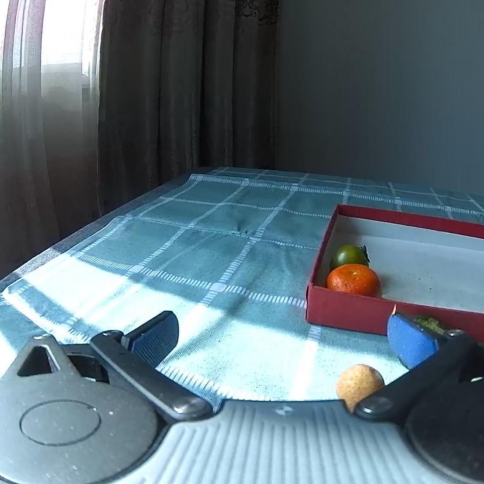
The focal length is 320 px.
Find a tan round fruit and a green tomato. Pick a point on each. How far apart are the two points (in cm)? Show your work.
Tan round fruit: at (359, 384), depth ≈ 15.5 cm
Green tomato: at (348, 256), depth ≈ 27.1 cm
Gap in the image plane ≈ 6.4 cm
Depth gap = 27.1 - 15.5 = 11.6 cm
Total distance = sqrt(gap in the image plane^2 + depth gap^2) = sqrt(6.4^2 + 11.6^2) = 13.2 cm
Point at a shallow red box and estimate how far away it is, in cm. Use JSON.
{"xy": [456, 322], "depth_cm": 19.8}
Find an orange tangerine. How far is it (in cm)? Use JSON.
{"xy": [353, 279], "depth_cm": 23.3}
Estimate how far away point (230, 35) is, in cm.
89.3
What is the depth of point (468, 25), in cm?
85.2
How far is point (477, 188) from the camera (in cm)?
106.4
